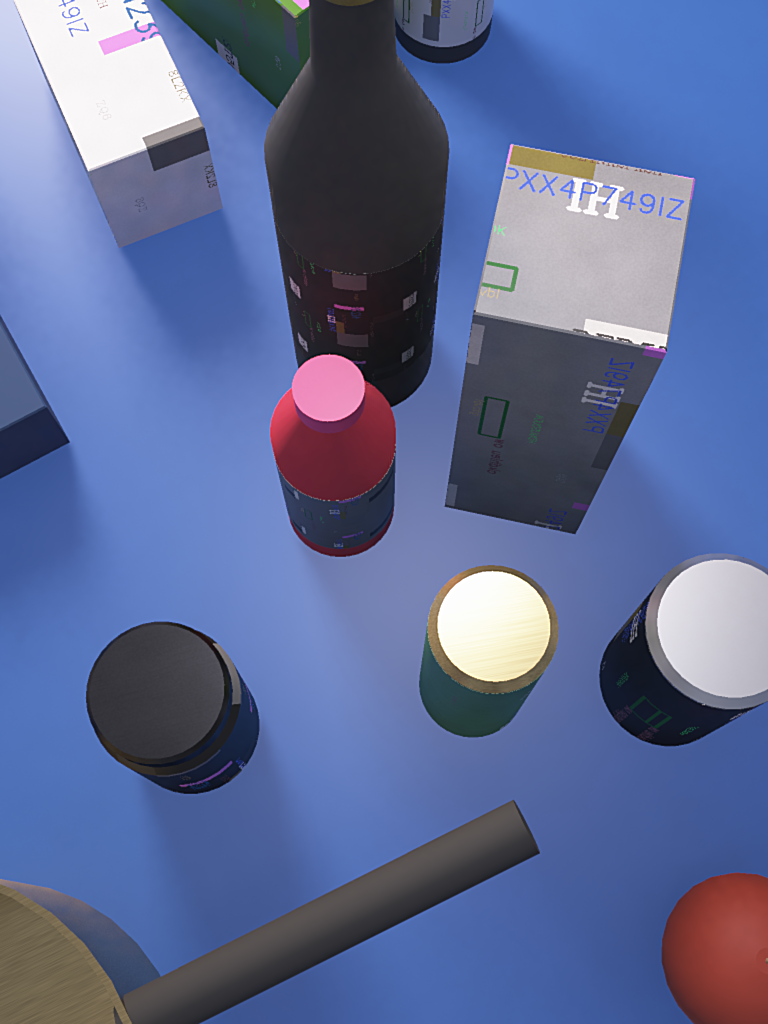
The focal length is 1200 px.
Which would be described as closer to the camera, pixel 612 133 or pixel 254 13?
pixel 254 13

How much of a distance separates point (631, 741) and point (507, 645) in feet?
0.51

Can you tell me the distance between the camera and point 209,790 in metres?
0.58

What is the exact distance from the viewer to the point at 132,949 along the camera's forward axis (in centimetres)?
54.7

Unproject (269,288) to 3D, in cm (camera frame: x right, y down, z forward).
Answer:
(-6.5, -12.7, 68.1)

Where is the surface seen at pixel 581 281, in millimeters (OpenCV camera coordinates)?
(72, -84, 437)

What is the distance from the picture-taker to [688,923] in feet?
1.72

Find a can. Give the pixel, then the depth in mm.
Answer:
(485, 649), 479 mm

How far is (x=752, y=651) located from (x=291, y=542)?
0.25m

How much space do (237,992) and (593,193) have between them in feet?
1.07

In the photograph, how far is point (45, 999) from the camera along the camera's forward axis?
55.9 cm

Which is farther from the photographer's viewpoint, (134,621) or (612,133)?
(612,133)

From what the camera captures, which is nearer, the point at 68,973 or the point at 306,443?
the point at 306,443

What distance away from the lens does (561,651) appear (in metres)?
0.61

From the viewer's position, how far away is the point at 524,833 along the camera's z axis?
446mm

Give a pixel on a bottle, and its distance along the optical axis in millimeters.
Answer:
(335,457), 518 millimeters

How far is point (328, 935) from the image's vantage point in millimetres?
449

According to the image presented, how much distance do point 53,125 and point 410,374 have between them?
0.906 ft

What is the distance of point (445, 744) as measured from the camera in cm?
60.0
